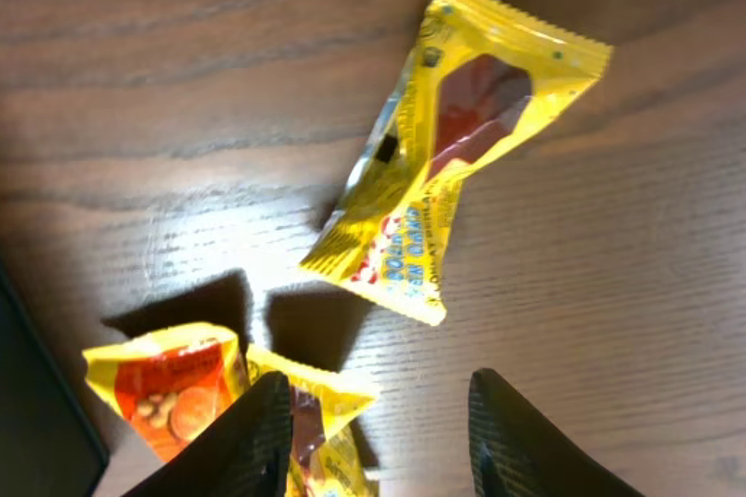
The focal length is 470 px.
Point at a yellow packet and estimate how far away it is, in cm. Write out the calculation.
Position in the image: (499, 68)
Opposite edges: (383, 305), (528, 15)
Size in the image = sqrt((528 - 383)^2 + (305 - 15)^2) = 324 px
True size ≈ 9.8 cm
Distance from the camera = focal length * true size / size in the image = 470 * 9.8 / 324 = 14.2 cm
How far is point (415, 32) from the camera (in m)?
0.149
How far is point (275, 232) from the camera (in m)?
0.181
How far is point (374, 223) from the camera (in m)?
0.146
